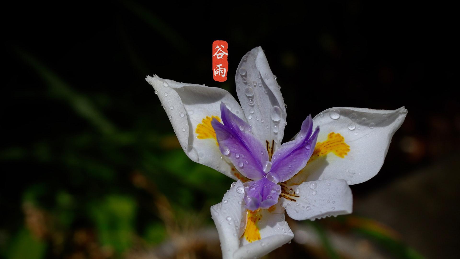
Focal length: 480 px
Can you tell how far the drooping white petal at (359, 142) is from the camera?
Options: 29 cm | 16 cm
16 cm
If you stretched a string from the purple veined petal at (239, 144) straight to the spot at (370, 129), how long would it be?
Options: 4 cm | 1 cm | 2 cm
4 cm
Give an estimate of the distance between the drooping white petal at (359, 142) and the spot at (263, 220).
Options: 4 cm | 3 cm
4 cm
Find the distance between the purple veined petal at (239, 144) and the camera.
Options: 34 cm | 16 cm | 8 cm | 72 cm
16 cm
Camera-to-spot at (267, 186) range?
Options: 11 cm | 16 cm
16 cm
